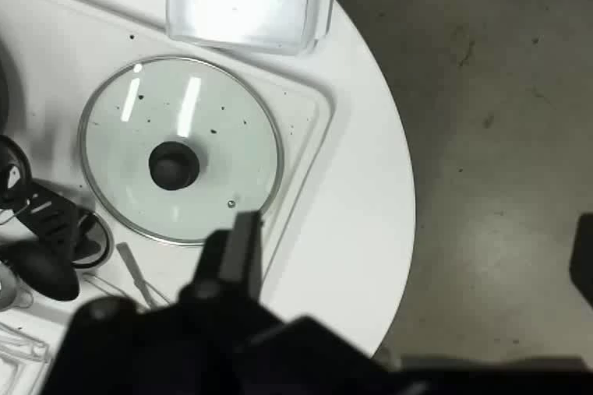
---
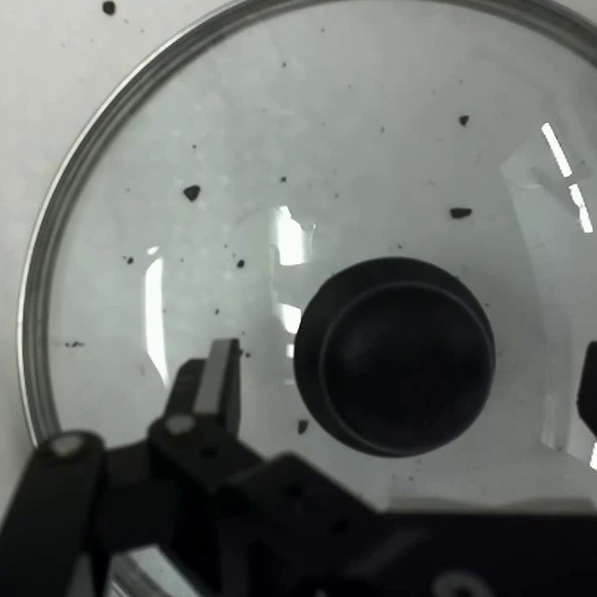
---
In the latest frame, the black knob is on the right.
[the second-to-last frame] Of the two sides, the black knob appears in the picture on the left.
